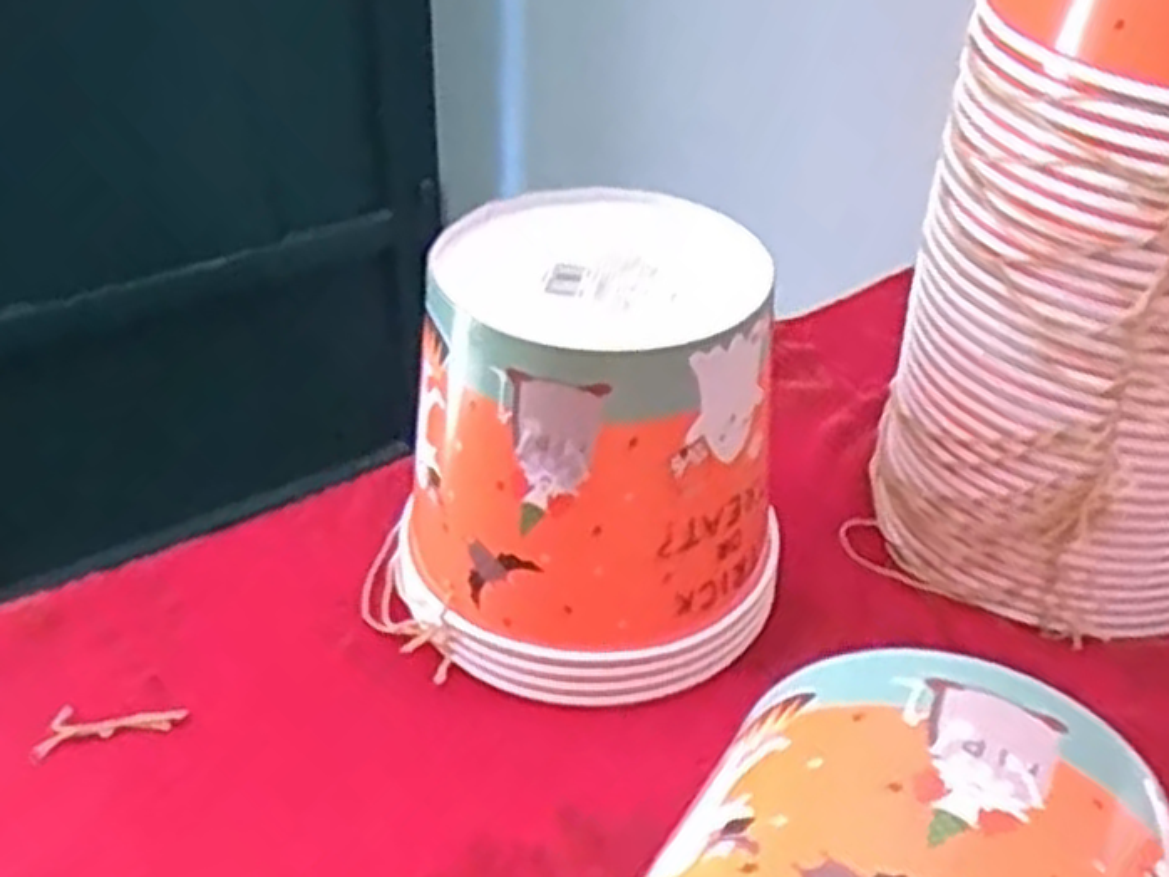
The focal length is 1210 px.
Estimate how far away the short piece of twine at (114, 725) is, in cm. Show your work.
Endpoints: (33, 747), (188, 711)
Real size ≈ 6.2 cm
Apparent size = √((188 − 33)² + (747 − 711)²) = 159 px
Distance = focal length × real size / apparent size = 1210 × 6.2 / 159 = 47.2 cm
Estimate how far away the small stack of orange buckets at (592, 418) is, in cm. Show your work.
Endpoints: (595, 187), (595, 652)
Real size ≈ 19.3 cm
Apparent size = 652 − 187 = 465 px
Distance = focal length × real size / apparent size = 1210 × 19.3 / 465 = 50.2 cm
